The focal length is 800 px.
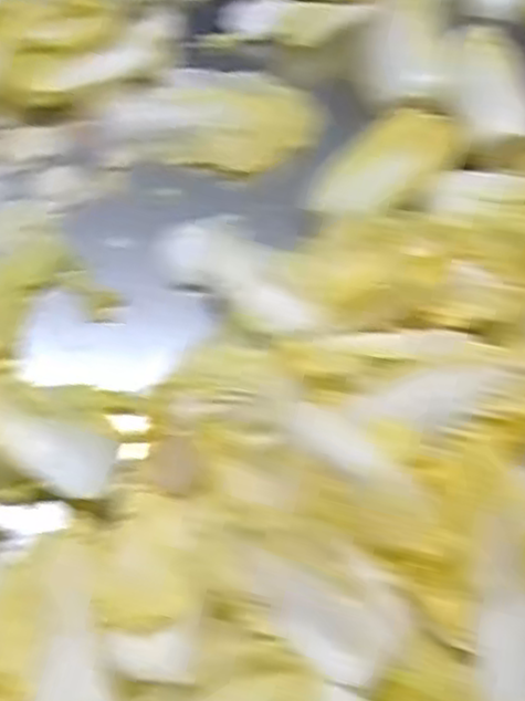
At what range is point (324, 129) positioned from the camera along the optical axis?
0.591 meters

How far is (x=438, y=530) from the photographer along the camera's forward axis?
428 millimetres

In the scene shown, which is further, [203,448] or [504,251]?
[504,251]

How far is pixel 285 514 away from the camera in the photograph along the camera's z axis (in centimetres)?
43.1

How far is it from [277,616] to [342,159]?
0.316 metres

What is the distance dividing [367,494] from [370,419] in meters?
0.042

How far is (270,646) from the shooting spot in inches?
15.97

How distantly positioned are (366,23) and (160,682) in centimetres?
51.1

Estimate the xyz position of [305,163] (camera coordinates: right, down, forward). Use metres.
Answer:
(0.031, -0.135, 0.576)

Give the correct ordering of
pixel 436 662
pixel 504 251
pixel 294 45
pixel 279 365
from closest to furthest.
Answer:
pixel 436 662
pixel 279 365
pixel 504 251
pixel 294 45

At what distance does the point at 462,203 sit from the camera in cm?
53.5

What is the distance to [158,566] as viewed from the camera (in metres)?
0.420

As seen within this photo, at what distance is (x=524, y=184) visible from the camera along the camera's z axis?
539 millimetres

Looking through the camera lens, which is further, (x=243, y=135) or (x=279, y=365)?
(x=243, y=135)

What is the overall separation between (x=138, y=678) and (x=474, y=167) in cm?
39.0

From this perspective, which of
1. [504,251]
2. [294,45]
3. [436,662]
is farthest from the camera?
[294,45]

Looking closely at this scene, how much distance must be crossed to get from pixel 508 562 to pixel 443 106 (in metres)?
0.317

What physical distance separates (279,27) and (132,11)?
0.400 feet

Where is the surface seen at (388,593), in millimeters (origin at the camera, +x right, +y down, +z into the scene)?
(64, 125, 417)

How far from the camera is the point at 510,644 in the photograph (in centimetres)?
42.0

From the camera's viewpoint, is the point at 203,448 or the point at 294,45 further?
the point at 294,45

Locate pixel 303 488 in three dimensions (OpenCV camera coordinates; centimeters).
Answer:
(2.2, 7.4, 43.4)

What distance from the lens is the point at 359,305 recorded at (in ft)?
1.553
